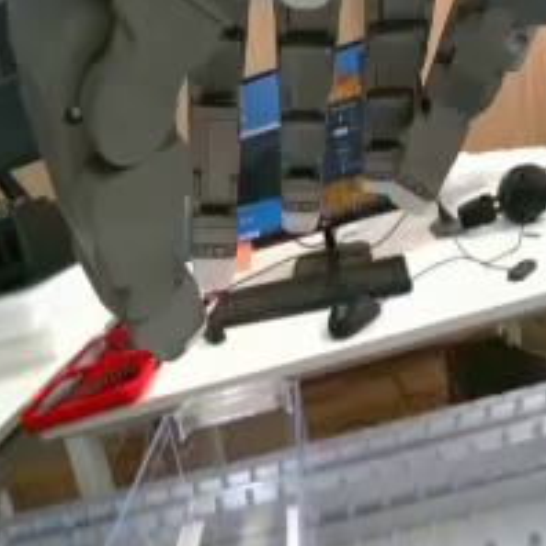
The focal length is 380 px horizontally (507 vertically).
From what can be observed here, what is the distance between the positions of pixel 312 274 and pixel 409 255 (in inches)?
9.17

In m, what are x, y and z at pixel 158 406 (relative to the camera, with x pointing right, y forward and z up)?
(-0.187, 0.629, -0.165)

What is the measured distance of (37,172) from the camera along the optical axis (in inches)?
92.74

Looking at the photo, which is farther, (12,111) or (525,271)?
(12,111)

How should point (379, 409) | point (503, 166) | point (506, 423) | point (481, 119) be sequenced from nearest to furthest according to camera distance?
1. point (506, 423)
2. point (503, 166)
3. point (379, 409)
4. point (481, 119)

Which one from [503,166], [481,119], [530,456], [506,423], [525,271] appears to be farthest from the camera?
[481,119]

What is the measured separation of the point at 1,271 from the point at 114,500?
2.499 ft

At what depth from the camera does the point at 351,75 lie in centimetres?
90.8

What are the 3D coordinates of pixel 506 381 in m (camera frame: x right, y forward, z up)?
(0.546, 0.867, -0.193)

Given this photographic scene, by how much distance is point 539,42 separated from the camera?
228.5cm

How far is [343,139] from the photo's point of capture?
926 millimetres

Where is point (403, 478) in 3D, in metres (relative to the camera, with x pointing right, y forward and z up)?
(0.098, 0.281, -0.116)

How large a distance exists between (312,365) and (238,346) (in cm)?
16.6

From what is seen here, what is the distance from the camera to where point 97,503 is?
338mm

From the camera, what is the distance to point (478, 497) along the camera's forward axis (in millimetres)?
264

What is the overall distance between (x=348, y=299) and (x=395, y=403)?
1.17 m

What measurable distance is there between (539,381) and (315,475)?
0.79 metres

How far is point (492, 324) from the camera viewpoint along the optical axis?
1.979 feet

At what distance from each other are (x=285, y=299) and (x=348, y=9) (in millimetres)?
2151

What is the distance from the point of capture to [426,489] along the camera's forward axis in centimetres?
27.7

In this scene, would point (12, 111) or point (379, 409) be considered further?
point (379, 409)

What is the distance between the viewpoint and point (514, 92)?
2309 mm
